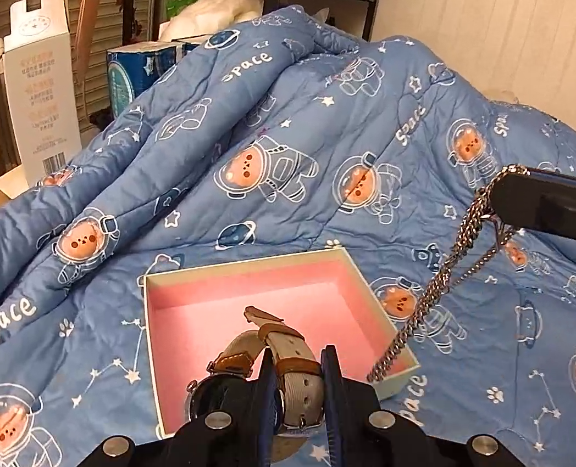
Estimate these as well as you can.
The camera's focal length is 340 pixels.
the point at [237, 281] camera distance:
32 centimeters
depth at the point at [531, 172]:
10 centimeters
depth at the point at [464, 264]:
42 centimeters
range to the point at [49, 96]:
40 centimeters
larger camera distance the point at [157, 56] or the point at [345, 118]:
the point at [157, 56]
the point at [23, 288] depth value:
24 centimeters
